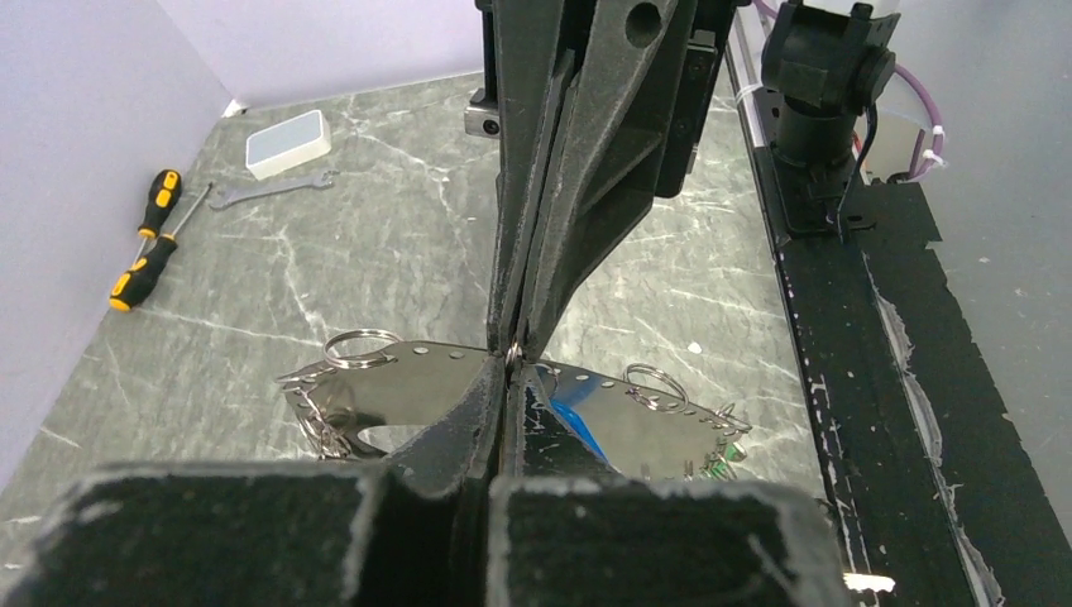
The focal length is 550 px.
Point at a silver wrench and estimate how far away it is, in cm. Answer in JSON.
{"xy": [317, 180], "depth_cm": 65.5}
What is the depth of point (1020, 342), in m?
0.38
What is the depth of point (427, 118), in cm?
68.1
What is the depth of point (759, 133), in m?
0.54
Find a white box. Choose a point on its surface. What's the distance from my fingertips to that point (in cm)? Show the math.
Where the fingertips would meet: at (512, 371), depth: about 14.9 cm
White box: at (292, 142), depth: about 68.3 cm
Forward = object depth - fingertip depth = 68.3 - 14.9 = 53.4 cm
Right of the fingertips: about -29.8 cm
Down from the fingertips: about -22.5 cm
Straight-line distance = sqrt(forward^2 + right^2 + down^2) = sqrt(53.4^2 + (-29.8)^2 + (-22.5)^2) = 65.2 cm
